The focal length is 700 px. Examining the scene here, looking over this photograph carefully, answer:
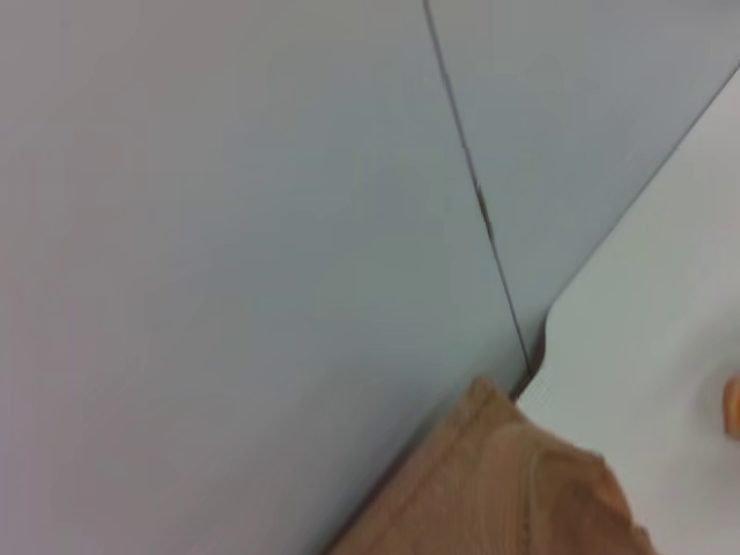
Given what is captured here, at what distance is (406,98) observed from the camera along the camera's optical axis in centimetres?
35.4

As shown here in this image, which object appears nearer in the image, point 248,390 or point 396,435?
point 248,390

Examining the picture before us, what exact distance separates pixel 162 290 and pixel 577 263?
0.35 metres

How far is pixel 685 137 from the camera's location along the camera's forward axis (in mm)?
588

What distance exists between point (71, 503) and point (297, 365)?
125 millimetres

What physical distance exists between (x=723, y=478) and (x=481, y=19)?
292 mm

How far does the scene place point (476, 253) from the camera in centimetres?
44.8

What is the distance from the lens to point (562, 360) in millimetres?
500

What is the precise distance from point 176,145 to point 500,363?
12.45 inches

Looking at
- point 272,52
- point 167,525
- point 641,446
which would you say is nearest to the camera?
point 272,52

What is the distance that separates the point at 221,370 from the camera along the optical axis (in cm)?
34.0

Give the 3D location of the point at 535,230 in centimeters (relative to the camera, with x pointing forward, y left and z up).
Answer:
(48.3, -11.9, 3.4)

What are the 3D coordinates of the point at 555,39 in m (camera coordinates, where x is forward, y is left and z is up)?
(0.417, -0.113, 0.141)

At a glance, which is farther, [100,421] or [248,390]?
[248,390]

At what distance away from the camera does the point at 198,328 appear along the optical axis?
32.2cm

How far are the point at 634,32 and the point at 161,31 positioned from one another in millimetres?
339

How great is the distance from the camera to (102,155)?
10.31 inches

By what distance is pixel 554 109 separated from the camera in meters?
0.44

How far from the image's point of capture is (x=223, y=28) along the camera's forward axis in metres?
0.28

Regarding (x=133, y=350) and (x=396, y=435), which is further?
(x=396, y=435)

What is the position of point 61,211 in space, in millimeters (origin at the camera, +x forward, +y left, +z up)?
(260, 110, 26)

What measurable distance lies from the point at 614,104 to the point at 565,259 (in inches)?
4.51

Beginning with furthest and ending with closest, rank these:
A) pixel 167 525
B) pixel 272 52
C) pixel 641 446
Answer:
pixel 641 446, pixel 167 525, pixel 272 52
